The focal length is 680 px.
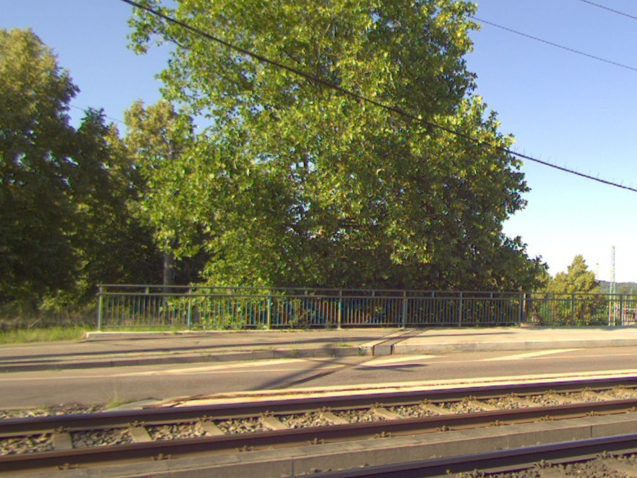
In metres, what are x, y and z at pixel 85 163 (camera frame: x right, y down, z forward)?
(-10.07, -3.15, 32.30)

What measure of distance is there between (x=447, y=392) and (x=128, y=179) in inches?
1252

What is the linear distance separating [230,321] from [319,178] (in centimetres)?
492

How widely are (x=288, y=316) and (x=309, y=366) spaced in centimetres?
752

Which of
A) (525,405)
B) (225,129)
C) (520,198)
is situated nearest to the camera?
(525,405)

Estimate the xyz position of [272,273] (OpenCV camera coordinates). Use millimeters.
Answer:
(-1321, 1012, 21061)

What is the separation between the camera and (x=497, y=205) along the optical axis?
2222cm

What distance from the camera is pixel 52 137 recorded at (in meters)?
30.7

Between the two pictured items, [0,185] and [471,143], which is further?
[0,185]

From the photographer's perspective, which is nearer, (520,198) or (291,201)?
(291,201)

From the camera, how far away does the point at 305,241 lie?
2088 centimetres

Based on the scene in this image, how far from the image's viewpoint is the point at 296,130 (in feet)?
61.3

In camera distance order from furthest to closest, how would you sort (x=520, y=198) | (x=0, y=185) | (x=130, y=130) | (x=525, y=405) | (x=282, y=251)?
(x=130, y=130) → (x=0, y=185) → (x=520, y=198) → (x=282, y=251) → (x=525, y=405)

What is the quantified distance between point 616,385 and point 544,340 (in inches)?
399

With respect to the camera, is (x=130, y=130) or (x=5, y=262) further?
(x=130, y=130)

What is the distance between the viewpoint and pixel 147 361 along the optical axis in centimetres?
1402

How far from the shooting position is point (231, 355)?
50.0ft

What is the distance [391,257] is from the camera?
20.8m

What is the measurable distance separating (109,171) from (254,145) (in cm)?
1823

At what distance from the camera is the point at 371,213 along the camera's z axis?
2328 centimetres

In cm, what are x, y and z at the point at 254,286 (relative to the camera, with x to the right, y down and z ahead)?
(-185, 139, 2099)

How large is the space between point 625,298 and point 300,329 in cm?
1456

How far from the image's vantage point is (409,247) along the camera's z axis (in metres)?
20.6
